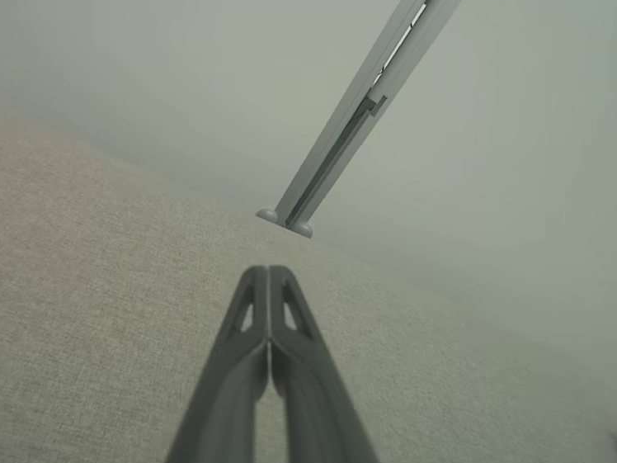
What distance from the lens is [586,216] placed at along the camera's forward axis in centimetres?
80.0

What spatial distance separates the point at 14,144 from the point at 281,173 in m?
0.44

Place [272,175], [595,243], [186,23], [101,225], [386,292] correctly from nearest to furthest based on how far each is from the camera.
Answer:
1. [101,225]
2. [386,292]
3. [186,23]
4. [272,175]
5. [595,243]

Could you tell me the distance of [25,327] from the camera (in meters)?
0.20

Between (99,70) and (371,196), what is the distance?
0.50 metres

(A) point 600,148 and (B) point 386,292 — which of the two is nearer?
(B) point 386,292

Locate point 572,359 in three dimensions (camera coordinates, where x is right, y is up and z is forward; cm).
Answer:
(38.9, -18.9, 61.4)

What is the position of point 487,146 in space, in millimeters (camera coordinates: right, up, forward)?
(303, 145, 720)

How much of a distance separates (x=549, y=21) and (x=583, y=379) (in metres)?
0.52

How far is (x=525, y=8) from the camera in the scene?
0.61 meters

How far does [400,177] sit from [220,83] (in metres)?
0.35

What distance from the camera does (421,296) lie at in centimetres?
50.2

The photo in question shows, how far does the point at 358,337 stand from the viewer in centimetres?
34.5

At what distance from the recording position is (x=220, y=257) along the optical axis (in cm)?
33.8

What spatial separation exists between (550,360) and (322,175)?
446 millimetres

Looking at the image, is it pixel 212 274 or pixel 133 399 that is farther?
pixel 212 274

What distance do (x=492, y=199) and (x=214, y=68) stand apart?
541mm

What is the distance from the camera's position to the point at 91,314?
0.739 feet

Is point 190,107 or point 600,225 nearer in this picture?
point 190,107

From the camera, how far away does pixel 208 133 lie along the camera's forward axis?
673 millimetres

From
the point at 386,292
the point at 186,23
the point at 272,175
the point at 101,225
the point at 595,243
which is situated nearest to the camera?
the point at 101,225

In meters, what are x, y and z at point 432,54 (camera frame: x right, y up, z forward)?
(0.187, 0.270, 0.641)

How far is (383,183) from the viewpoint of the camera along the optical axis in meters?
0.75
